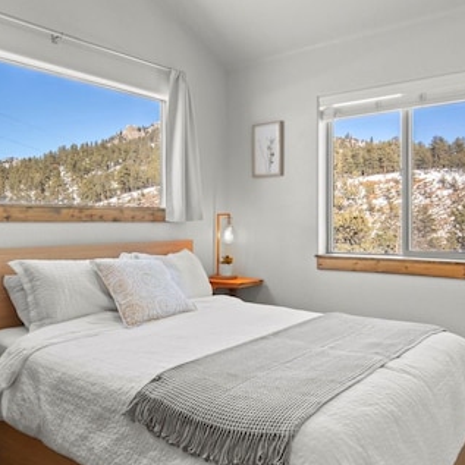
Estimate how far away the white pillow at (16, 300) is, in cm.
272.9
